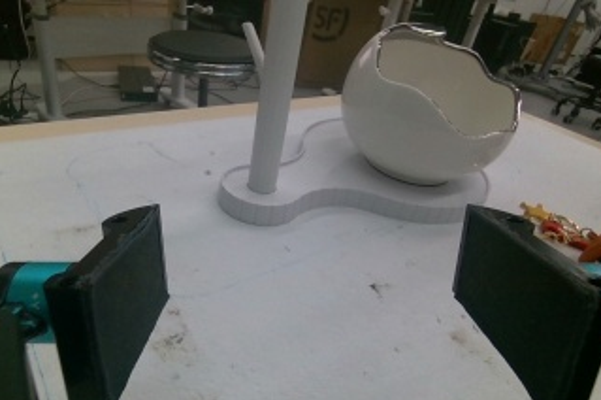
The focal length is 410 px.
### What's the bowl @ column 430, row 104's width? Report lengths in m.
Somewhere near 0.127 m.

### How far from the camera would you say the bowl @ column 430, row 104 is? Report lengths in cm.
Around 26.6 cm.

